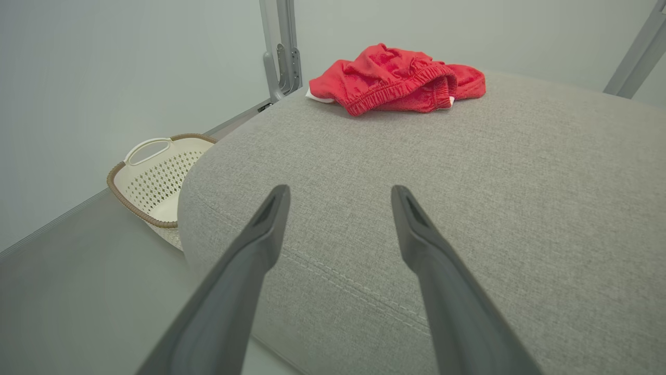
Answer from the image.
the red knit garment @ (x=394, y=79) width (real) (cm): 6.9
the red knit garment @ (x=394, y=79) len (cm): 22.1
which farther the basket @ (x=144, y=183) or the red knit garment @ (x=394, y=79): basket
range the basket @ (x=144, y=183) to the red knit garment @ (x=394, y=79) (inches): 22.6
